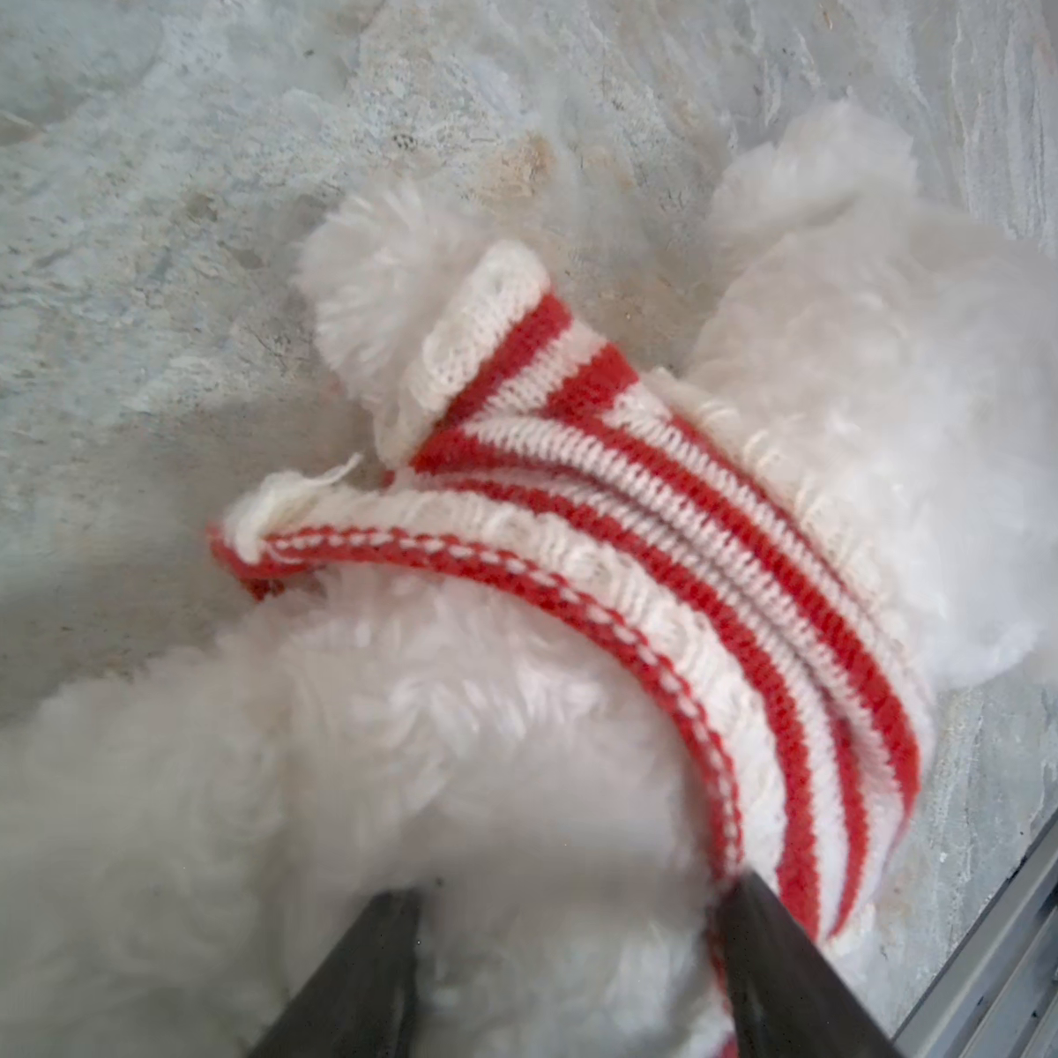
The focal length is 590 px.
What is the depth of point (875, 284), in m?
0.126
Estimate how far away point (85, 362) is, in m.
0.123
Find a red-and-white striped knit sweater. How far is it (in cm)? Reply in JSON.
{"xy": [561, 494], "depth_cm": 9.0}
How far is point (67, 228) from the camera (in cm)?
12.5
